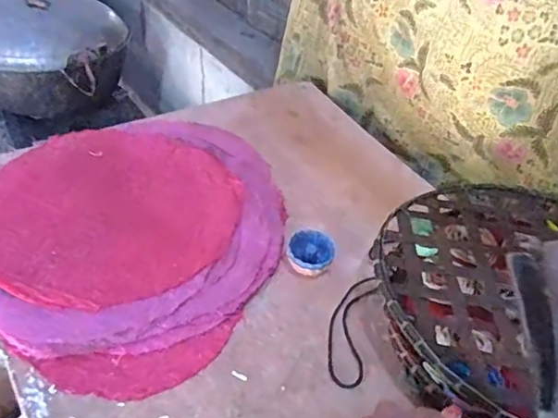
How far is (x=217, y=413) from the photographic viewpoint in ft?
1.892

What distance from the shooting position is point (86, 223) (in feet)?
2.445

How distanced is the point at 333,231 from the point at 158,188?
0.868ft

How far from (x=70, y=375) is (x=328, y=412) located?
11.09 inches

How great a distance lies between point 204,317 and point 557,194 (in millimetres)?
534

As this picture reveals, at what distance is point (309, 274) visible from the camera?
0.711 meters

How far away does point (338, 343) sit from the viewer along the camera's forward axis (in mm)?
643

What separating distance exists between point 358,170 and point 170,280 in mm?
380

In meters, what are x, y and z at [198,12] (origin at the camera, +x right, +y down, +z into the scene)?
(-0.234, -0.578, 1.576)

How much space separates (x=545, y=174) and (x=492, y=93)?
0.141m

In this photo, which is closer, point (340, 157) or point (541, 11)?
point (541, 11)

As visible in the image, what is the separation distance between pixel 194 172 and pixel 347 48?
1.377 feet

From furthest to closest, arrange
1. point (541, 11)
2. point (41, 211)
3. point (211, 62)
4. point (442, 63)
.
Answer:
point (211, 62)
point (442, 63)
point (41, 211)
point (541, 11)

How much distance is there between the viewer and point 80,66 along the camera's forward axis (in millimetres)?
1387

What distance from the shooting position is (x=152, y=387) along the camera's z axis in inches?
23.25

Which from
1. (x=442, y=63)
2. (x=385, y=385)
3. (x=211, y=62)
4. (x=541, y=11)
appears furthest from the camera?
(x=211, y=62)

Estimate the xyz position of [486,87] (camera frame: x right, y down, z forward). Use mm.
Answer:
(311, -182, 792)

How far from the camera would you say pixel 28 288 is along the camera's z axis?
0.659 metres

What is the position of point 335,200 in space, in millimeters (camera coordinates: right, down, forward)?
(90, -14, 844)

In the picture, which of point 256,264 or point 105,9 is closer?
point 256,264

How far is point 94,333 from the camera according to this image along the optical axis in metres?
0.618

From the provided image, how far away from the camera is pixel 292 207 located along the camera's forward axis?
813 mm
